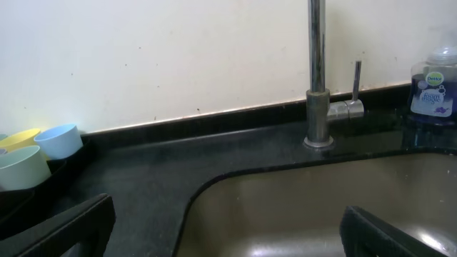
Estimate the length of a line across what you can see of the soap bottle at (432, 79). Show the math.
Real size ≈ 12.5 cm
Edges: (432, 51), (432, 123)
Size in the image = 123 − 51 = 72 px
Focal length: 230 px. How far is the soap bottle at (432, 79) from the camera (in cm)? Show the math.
Depth = focal length × real size / size in the image = 230 × 12.5 / 72 = 39.9 cm
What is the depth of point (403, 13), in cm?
42.6
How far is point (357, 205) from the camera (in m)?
0.408
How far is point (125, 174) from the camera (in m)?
0.456
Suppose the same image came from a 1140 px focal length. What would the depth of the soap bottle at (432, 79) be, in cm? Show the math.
Depth = focal length × real size / size in the image = 1140 × 12.5 / 72 = 197.9 cm
